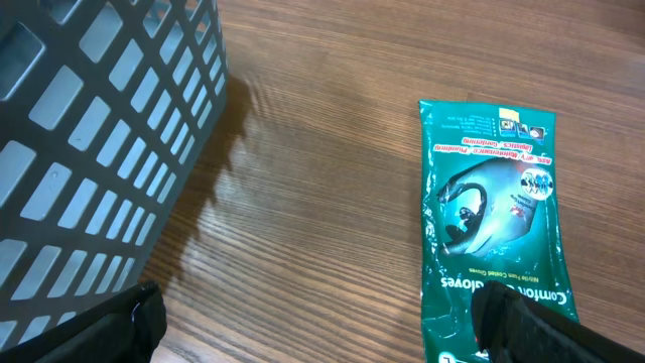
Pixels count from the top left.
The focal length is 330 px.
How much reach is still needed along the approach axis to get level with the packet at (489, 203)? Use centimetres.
Approx. 19.4 centimetres.

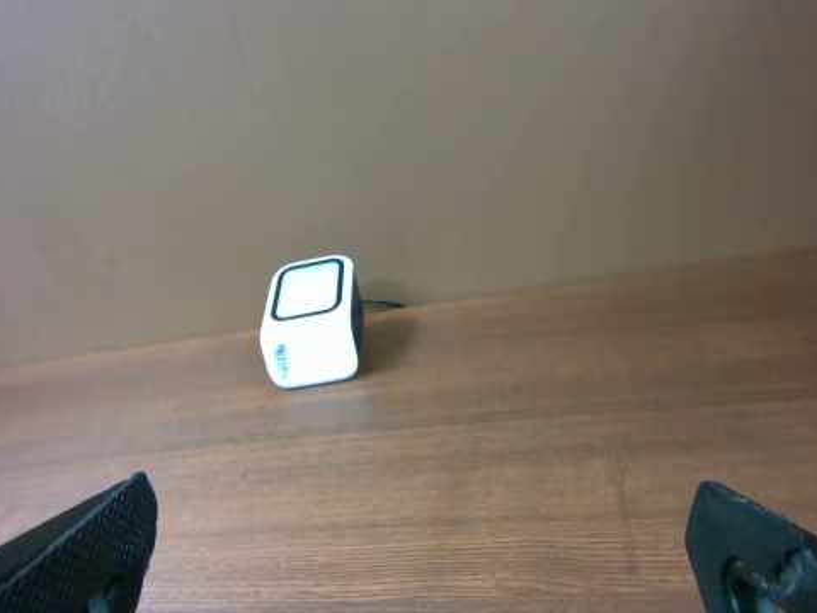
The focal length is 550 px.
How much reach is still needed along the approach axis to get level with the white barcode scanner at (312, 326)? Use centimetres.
Approx. 38.5 centimetres.

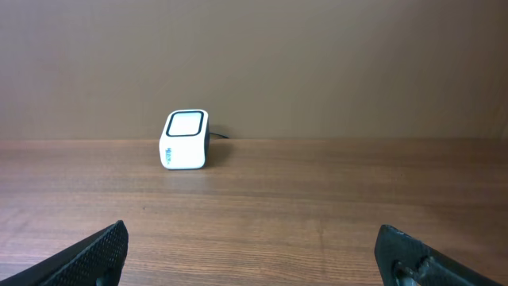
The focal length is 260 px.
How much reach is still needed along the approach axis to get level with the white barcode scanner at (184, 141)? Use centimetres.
Approx. 38.0 centimetres.

